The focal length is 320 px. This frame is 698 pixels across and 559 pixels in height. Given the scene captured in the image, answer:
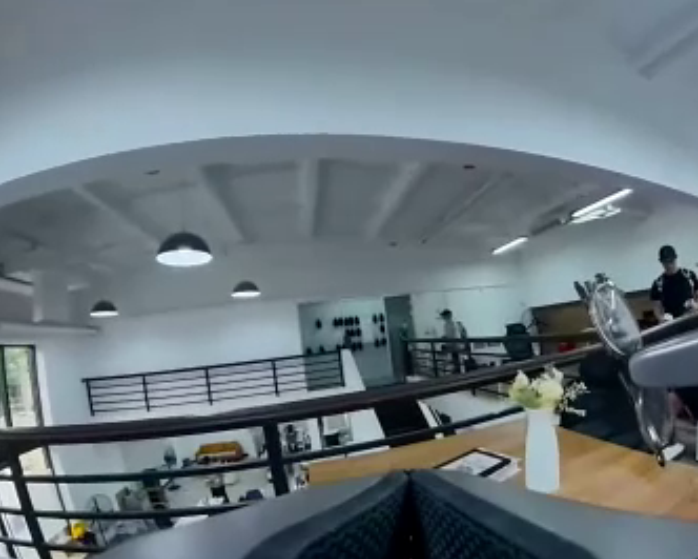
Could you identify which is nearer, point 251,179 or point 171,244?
point 171,244

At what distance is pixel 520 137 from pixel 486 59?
62.4cm

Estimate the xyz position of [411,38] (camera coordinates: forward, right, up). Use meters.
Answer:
(1.742, 0.333, 1.511)

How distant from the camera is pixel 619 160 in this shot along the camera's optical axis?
186.9cm

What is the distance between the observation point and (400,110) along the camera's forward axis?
1.617m

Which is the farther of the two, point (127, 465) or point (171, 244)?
point (127, 465)

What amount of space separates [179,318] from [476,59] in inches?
302.75

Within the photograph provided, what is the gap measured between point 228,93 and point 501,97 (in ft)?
5.187

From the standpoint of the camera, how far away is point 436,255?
8.079 m

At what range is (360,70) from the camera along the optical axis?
163.6cm

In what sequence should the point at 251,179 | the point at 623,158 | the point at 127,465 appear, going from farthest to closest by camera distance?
1. the point at 127,465
2. the point at 251,179
3. the point at 623,158

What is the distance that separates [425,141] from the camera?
162.5 cm

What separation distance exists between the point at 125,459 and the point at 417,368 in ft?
27.061

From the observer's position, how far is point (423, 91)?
5.470ft

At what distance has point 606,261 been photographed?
18.476 feet

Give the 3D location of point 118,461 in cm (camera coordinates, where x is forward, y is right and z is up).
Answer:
(682.4, -628.5, -453.1)

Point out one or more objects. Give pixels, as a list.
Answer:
- glasses (617, 314)

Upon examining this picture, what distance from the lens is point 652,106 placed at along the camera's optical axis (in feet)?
7.034
